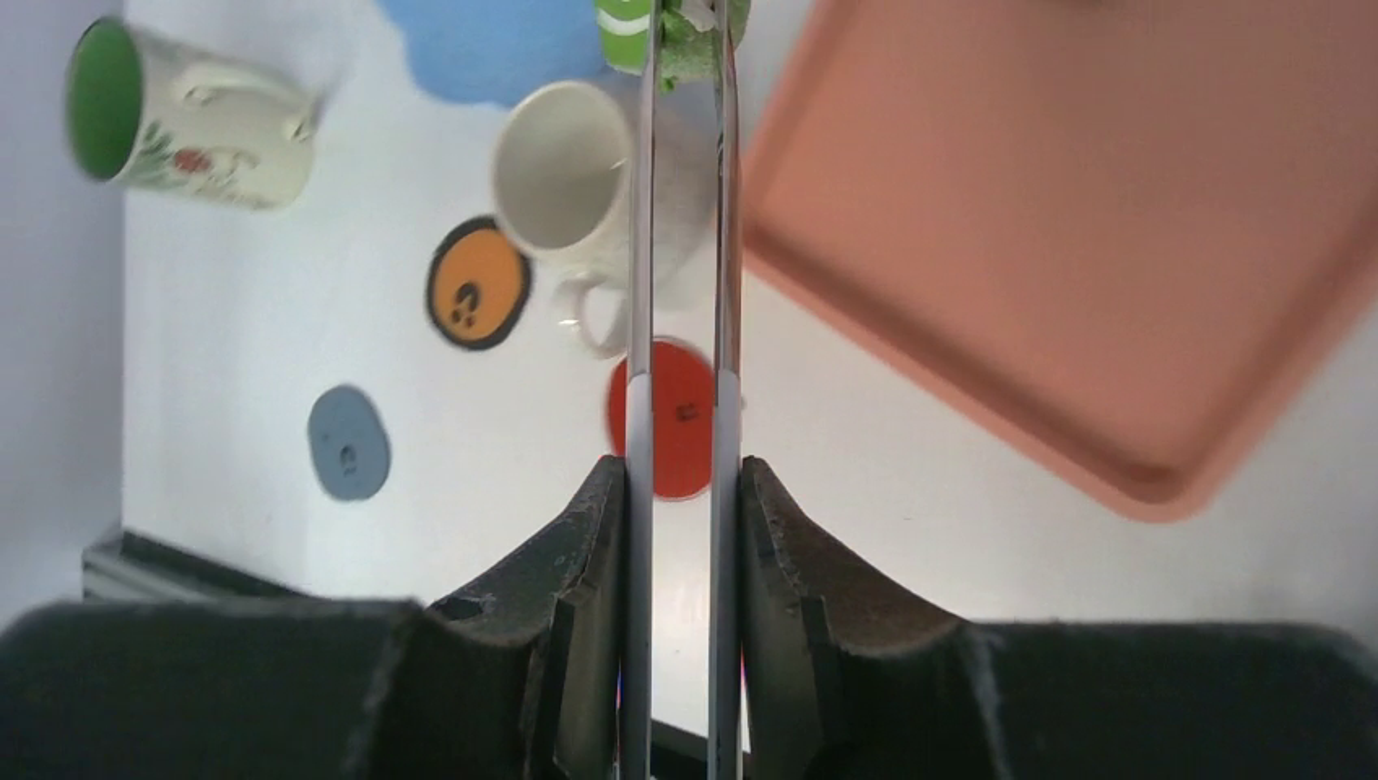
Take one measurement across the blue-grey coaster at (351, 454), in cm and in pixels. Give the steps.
Physical size ~ 8.4 cm
Edges: (330, 391), (365, 497)
Size in the image = sqrt((365 - 330)**2 + (497 - 391)**2) = 112 px
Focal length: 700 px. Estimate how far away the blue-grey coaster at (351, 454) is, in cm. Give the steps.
Distance from the camera = focal length * physical size / size in the image = 700 * 8.4 / 112 = 52.5 cm
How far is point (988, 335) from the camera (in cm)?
29.2
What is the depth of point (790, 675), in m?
0.073
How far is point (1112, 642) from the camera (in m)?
0.034
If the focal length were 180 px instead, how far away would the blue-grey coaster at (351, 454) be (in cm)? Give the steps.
Distance from the camera = focal length * physical size / size in the image = 180 * 8.4 / 112 = 13.5 cm
